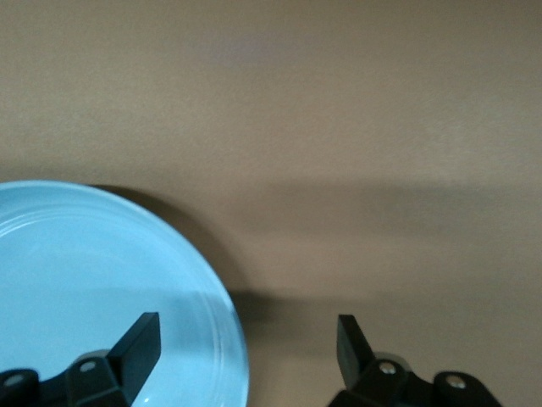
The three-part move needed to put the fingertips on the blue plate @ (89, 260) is 8.9 centimetres to the left, 2.8 centimetres up and 1.8 centimetres forward.
